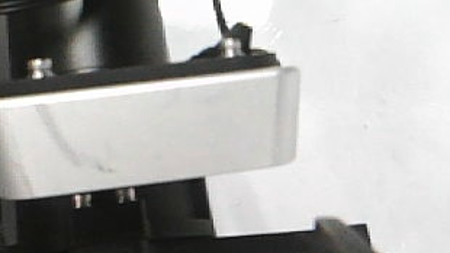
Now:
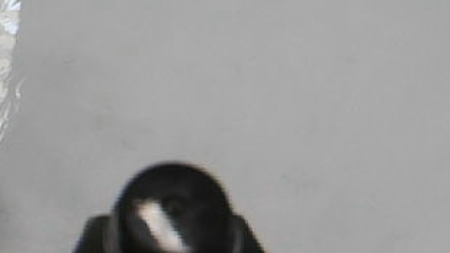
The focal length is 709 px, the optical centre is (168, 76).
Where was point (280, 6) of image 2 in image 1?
out of view
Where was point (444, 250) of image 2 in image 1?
out of view
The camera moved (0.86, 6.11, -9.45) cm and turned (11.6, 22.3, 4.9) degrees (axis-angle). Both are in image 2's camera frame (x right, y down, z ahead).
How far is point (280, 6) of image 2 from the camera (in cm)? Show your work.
Same point in image 1: out of view, so can't triangulate
Depth by eye ≈ 47.6 cm
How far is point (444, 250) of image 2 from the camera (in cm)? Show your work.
Same point in image 1: out of view, so can't triangulate
Depth by eye ≈ 31.7 cm
